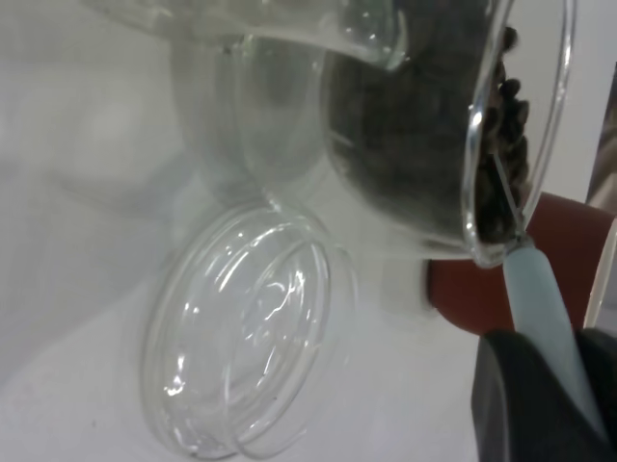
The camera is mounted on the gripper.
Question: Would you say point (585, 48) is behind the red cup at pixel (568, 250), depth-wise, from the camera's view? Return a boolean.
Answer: True

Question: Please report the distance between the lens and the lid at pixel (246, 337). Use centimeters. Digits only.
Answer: 21.2

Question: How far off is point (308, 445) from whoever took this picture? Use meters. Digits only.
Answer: 0.274

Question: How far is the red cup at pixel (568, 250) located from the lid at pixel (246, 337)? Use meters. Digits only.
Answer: 0.190

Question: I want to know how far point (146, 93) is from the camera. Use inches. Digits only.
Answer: 6.0

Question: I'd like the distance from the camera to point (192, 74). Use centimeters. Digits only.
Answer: 16.4

